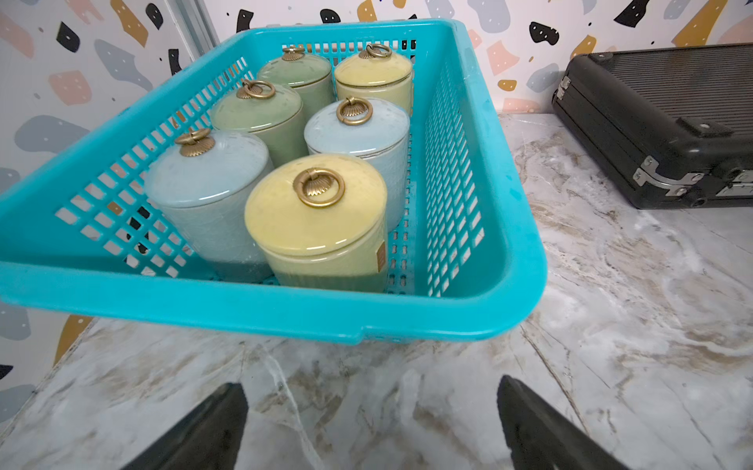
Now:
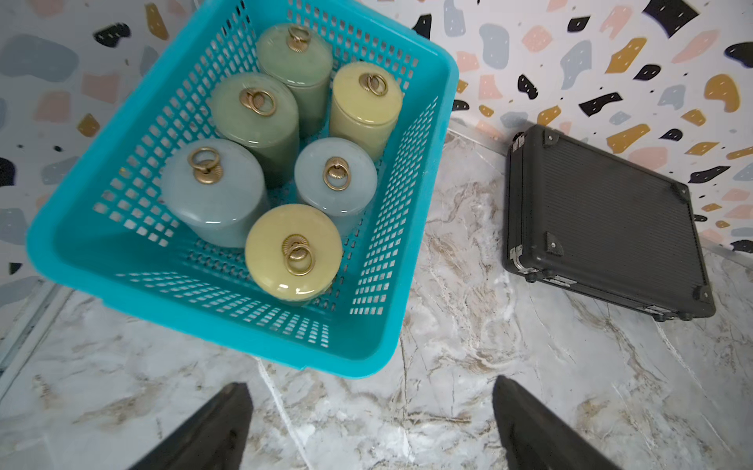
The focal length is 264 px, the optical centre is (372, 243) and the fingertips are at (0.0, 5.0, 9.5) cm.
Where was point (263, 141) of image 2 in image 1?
[264, 123]
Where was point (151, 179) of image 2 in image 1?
[144, 197]
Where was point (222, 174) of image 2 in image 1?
[213, 144]
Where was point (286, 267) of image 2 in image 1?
[304, 202]
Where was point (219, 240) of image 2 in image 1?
[230, 251]
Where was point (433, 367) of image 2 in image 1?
[618, 378]
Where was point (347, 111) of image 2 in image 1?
[354, 84]
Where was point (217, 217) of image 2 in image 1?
[211, 192]
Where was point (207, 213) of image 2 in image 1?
[198, 189]
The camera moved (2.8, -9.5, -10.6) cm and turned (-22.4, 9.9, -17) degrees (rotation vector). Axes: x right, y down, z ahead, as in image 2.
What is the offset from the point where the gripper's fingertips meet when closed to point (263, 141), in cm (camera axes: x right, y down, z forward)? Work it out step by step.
Same point in image 1: (264, 123)
Lens distortion: small
Corrected for the turn = (264, 123) rotated by (22.4, -9.9, 17) degrees = (232, -117)
Parallax in y = -117 - 141 = -258 px
Pixels from centre = -117 - 243 = -360 px
Depth = (focal length · move down - pixels from centre · move ahead) / parallax = (264 · (-9.5) - (-360) · (-10.6)) / (-258) = (-2508 - 3816) / (-258) = -6324 / (-258) = 24.5 cm
Right of the camera ≈ -10.2 cm
Down from the camera ≈ -8.9 cm
Offset = (right, down, depth) - fingertips = (-10.2, -8.9, 24.5) - (0.0, 5.0, 9.5) = (-10.2, -13.9, 15.0) cm
Would closing now pinch that exact spot? no
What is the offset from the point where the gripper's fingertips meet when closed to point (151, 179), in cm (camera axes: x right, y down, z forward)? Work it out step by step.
Same point in image 1: (144, 197)
Lens distortion: small
Corrected for the turn = (144, 197) rotated by (22.4, -9.9, 17) degrees = (24, -65)
Parallax in y = -65 - 179 = -244 px
Pixels from centre = -65 - 243 = -308 px
Depth = (focal length · move down - pixels from centre · move ahead) / parallax = (264 · (-9.5) - (-308) · (-10.6)) / (-244) = (-2508 - 3264.8) / (-244) = -5772.8 / (-244) = 23.7 cm
Right of the camera ≈ -19.9 cm
Down from the camera ≈ -5.4 cm
Offset = (right, down, depth) - fingertips = (-19.9, -5.4, 23.7) - (0.0, 5.0, 9.5) = (-19.9, -10.4, 14.2) cm
Would closing now pinch that exact spot? no
